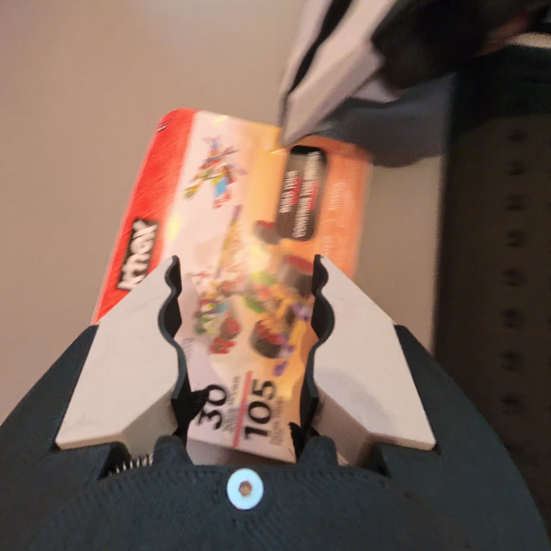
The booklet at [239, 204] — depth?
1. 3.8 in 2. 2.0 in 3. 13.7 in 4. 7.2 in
4
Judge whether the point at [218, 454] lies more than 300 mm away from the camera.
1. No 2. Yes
1
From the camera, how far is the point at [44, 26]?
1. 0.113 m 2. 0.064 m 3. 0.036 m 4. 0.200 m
4
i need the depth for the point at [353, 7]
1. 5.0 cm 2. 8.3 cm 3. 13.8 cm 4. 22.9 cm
3
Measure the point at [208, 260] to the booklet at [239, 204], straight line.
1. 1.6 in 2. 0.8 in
1
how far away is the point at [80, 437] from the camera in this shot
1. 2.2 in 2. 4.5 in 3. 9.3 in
1
